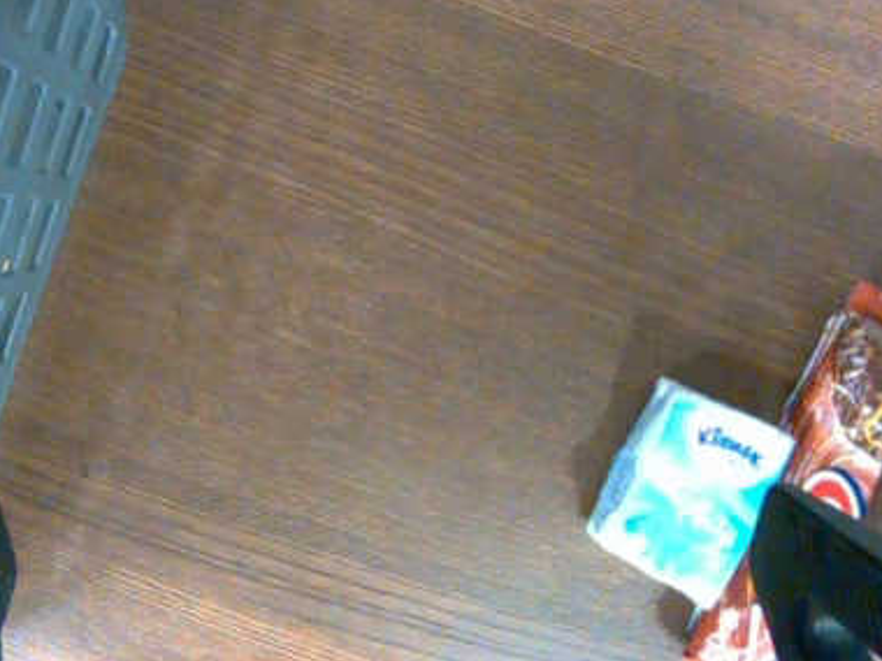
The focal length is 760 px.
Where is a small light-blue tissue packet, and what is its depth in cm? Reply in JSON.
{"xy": [702, 458], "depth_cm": 29.4}
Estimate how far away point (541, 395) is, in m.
0.33
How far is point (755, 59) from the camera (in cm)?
32.5
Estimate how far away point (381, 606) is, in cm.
32.8
